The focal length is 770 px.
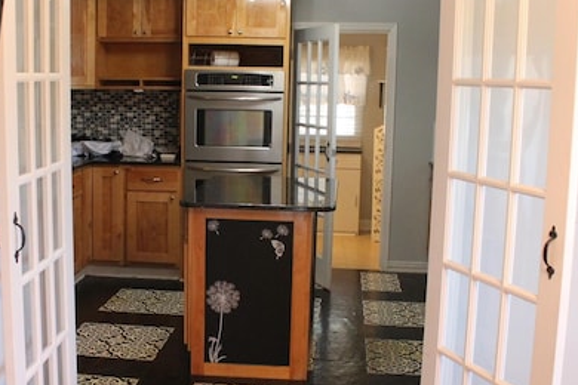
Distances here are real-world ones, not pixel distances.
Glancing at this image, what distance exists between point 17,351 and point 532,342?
164cm

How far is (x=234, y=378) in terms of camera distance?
3956mm

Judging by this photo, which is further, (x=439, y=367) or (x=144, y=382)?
(x=144, y=382)

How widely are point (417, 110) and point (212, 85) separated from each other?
1710mm

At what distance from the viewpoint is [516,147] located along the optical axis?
2.52 m

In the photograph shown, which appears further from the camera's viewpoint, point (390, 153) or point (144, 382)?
point (390, 153)

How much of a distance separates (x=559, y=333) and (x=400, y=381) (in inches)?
71.3

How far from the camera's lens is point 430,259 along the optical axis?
9.65 ft

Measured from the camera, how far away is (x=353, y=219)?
7.95m

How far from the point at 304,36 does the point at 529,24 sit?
134 inches

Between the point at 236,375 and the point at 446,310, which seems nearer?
the point at 446,310

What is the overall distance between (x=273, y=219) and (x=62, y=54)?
4.76 feet

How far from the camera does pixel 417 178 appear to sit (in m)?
6.37

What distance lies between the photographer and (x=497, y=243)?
2.71 m

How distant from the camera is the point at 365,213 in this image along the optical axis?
8.25 meters

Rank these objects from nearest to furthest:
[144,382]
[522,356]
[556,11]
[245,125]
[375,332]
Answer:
[556,11]
[522,356]
[144,382]
[375,332]
[245,125]

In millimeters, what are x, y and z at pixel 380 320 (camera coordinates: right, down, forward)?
(596, 844, 5100)

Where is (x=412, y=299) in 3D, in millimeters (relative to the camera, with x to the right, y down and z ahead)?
(888, 776, 5611)

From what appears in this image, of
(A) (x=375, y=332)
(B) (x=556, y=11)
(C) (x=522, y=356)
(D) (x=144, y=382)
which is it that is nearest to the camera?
(B) (x=556, y=11)

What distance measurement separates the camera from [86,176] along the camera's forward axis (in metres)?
5.71

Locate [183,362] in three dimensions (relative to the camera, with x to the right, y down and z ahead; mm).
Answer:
(-580, 930, 4156)

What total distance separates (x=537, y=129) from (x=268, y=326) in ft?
5.90

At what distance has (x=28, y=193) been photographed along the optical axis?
2423 mm
